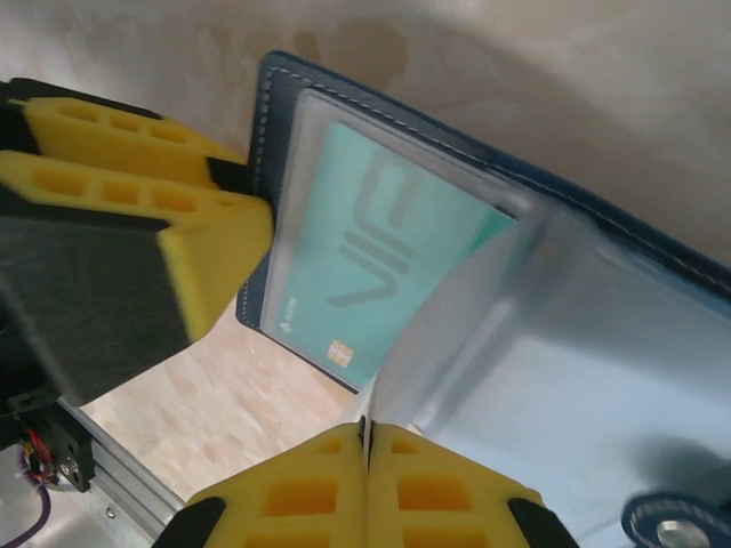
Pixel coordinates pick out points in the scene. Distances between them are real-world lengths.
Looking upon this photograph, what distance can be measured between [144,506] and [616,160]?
0.35 meters

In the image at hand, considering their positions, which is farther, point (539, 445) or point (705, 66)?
point (539, 445)

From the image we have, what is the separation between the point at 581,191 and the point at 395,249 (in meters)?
0.05

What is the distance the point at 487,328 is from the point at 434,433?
0.05 meters

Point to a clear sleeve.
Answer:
(491, 331)

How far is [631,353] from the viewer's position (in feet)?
0.37

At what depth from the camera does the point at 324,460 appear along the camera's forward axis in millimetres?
74

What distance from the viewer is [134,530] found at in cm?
34.9

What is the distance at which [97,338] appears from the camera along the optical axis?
104 millimetres

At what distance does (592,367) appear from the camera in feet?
0.40

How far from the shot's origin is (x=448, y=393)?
5.94 inches

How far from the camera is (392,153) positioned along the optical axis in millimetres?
110

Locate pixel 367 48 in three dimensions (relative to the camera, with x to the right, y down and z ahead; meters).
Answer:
(0.000, -0.066, 0.127)

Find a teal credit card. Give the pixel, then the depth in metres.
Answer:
(366,264), 0.130 metres

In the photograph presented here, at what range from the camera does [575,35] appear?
10.1cm

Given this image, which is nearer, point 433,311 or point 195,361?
point 433,311

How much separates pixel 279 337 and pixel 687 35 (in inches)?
5.62

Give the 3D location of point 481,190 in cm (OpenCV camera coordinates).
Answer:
(2.8, -2.1, 10.7)

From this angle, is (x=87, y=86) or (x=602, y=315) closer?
(x=602, y=315)
